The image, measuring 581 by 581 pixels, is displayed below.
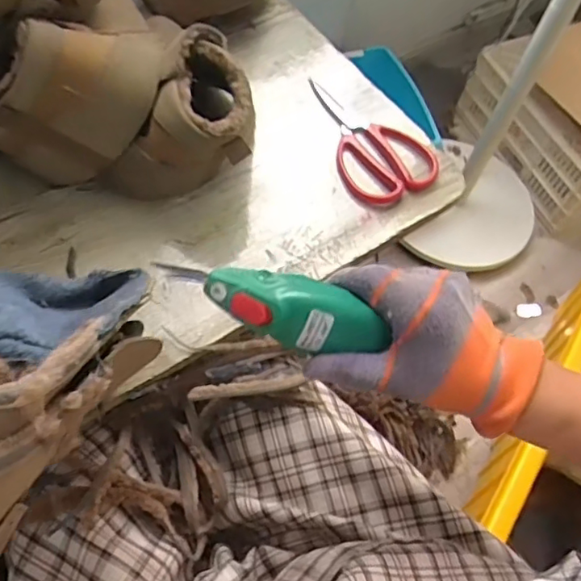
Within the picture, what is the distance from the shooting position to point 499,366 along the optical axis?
1.172 ft

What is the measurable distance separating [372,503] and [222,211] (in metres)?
0.303

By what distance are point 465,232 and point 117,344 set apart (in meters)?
1.057

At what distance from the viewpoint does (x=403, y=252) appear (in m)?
1.229

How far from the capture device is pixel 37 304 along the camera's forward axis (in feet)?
1.422

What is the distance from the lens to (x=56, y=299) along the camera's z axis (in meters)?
0.440

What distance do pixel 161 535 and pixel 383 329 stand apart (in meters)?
0.254

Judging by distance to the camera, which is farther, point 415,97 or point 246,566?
point 415,97

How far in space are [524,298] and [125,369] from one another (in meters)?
1.007

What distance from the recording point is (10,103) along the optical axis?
44.7cm

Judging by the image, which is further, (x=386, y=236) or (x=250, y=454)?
(x=386, y=236)

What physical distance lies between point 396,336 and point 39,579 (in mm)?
310

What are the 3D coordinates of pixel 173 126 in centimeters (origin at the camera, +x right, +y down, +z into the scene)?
(-9.9, -13.9, 49.0)

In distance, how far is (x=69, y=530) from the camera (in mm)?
419

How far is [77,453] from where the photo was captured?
0.457 metres

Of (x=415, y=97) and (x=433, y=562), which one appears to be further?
(x=415, y=97)

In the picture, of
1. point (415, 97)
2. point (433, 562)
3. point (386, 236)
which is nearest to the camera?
point (433, 562)

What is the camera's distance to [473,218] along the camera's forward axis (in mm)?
1294

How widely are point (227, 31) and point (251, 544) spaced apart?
23.26 inches

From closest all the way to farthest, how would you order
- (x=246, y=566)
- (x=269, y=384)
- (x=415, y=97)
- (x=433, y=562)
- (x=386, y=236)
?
(x=433, y=562) < (x=246, y=566) < (x=269, y=384) < (x=386, y=236) < (x=415, y=97)

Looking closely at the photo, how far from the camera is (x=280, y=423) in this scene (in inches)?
19.56

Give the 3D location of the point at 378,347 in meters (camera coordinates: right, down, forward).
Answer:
(0.054, 0.035, 0.352)

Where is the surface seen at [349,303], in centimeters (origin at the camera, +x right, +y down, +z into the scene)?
(3.6, 0.8, 35.4)
